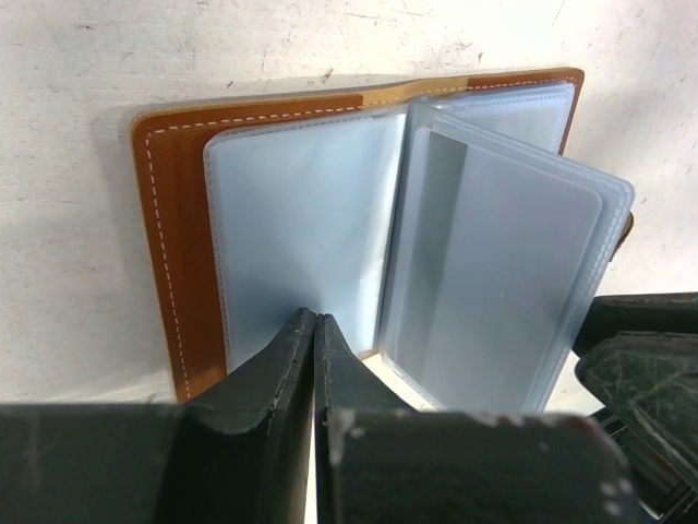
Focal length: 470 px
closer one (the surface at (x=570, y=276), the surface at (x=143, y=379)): surface at (x=570, y=276)
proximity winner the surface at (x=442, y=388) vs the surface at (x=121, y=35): surface at (x=121, y=35)
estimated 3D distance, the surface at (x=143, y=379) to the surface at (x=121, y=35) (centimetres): 9.4
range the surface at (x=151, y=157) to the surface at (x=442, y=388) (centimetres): 11.7
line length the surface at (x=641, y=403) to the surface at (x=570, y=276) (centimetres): 3.1
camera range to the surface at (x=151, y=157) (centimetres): 10.6
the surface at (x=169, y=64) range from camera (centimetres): 10.2
